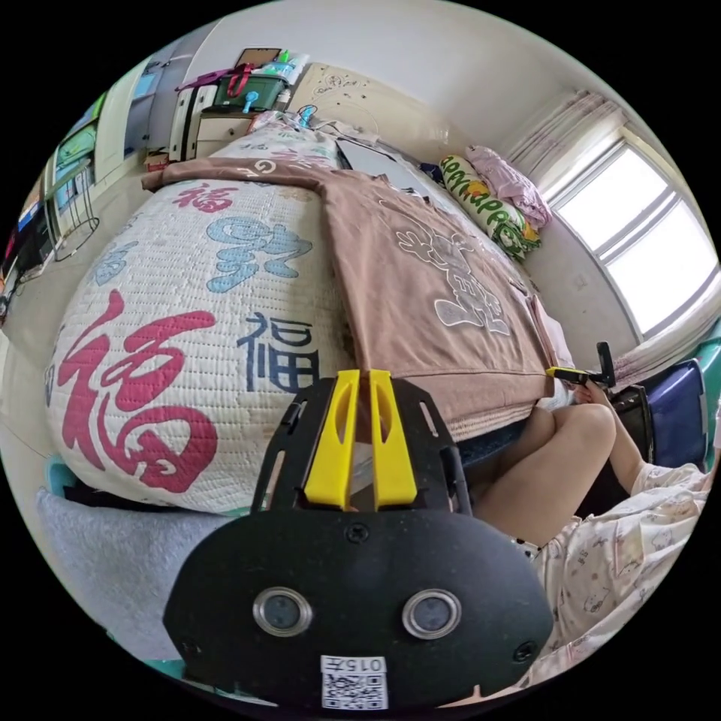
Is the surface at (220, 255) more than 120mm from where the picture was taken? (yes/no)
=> Yes
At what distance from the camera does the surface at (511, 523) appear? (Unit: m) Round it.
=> 0.30m
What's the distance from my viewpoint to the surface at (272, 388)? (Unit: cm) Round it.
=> 22cm
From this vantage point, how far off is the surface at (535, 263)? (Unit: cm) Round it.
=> 151cm
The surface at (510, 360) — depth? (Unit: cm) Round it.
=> 48cm
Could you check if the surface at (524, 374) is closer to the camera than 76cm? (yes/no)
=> Yes
